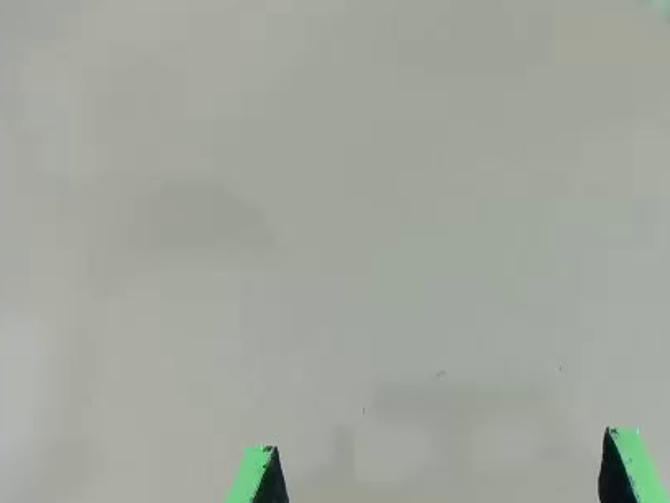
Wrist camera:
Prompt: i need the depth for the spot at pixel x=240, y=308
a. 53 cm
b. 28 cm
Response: b

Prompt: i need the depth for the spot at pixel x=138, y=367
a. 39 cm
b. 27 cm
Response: b

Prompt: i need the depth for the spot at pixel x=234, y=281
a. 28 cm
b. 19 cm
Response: a

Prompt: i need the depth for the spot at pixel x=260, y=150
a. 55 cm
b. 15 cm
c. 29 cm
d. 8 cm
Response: c

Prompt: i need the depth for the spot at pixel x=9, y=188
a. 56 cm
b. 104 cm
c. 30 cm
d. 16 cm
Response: c

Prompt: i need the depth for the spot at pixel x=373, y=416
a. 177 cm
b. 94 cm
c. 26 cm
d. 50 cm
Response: c

